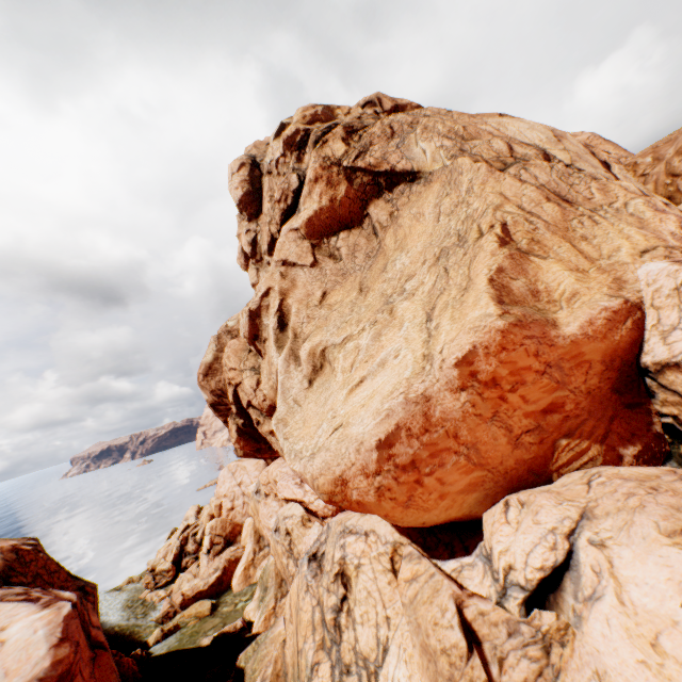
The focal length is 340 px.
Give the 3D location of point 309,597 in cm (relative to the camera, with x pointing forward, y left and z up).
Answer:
(1205, 111, -905)

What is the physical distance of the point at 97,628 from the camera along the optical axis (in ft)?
54.6

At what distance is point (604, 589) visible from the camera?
666 centimetres

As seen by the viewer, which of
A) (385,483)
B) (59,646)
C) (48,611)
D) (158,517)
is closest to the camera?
(385,483)

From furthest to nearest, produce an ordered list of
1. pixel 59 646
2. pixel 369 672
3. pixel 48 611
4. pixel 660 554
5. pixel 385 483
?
pixel 48 611 → pixel 59 646 → pixel 369 672 → pixel 385 483 → pixel 660 554

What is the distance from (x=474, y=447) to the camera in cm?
972

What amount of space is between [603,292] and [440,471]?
7.19 m

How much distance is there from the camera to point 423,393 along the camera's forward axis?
31.2ft

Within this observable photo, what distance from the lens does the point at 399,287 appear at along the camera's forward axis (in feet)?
43.0

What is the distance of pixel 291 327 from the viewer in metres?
14.6

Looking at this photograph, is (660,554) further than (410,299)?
No

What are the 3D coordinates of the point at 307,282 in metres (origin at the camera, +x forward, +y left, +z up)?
(15.94, 1.57, 2.71)

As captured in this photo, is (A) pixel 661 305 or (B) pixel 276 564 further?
(B) pixel 276 564

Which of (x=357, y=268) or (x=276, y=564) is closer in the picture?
(x=357, y=268)

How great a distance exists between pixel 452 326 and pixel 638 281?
6.04 m

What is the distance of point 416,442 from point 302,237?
11605 mm

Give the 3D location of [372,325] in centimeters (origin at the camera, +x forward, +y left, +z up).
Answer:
(1211, -112, 55)

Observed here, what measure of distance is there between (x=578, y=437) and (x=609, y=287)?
4.62 m

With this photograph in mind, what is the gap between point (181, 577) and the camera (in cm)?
3734

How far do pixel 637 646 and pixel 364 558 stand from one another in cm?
722

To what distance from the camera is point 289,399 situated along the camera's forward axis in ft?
40.8

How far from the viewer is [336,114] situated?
21453 mm

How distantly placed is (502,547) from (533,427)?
3.35m
